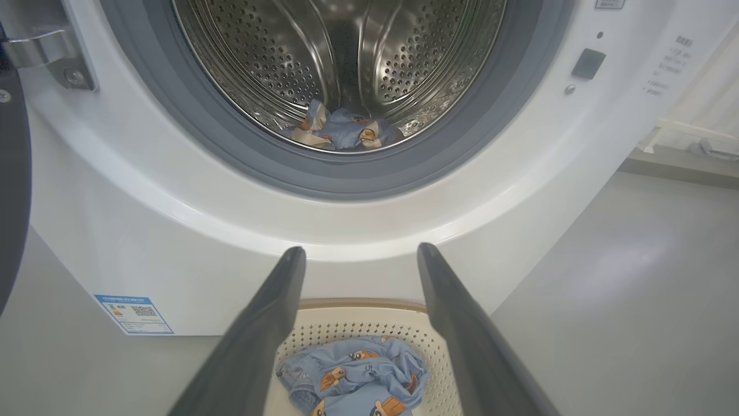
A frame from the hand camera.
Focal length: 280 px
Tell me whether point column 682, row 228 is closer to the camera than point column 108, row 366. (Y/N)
N.
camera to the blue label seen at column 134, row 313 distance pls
15 in.
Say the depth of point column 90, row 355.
16 in.
